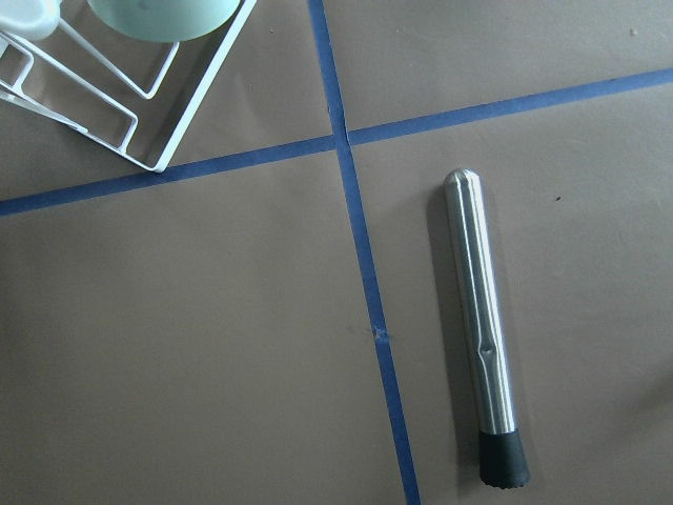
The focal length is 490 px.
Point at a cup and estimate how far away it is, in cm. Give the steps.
Position in the image: (145, 20)
Endpoints: (103, 21), (225, 21)
Size in pixels = 225 - 103 = 122 px
Actual size ≈ 5.6 cm
Depth = focal length · actual size / size in pixels = 490 · 5.6 / 122 = 22.5 cm
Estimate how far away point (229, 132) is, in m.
0.33
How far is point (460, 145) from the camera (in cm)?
33.0
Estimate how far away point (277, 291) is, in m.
0.33
